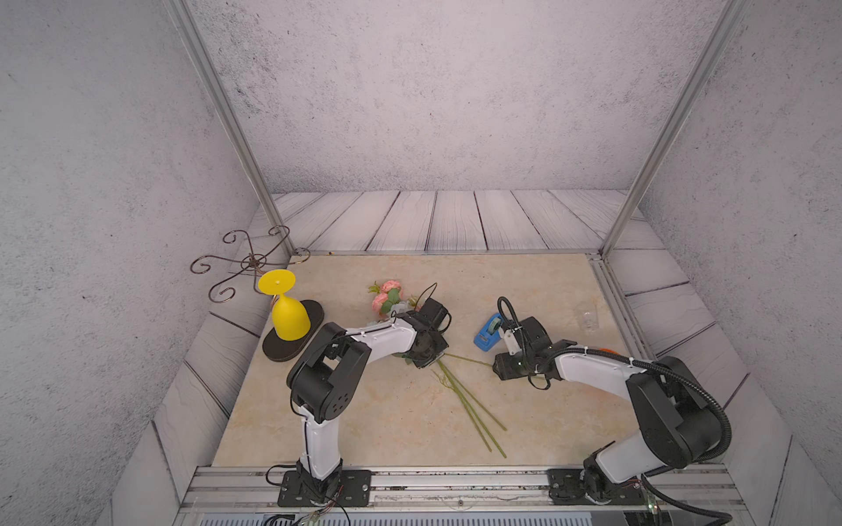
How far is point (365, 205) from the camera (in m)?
1.127
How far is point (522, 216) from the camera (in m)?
1.164
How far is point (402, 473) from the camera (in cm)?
78.0
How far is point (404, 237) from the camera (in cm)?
122.9
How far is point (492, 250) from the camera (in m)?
1.275
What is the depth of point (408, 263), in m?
1.212
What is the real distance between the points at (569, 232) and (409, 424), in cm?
86.3
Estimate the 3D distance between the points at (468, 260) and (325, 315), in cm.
53.5
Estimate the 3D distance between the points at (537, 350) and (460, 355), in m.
0.293
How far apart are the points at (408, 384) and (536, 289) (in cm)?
53.8
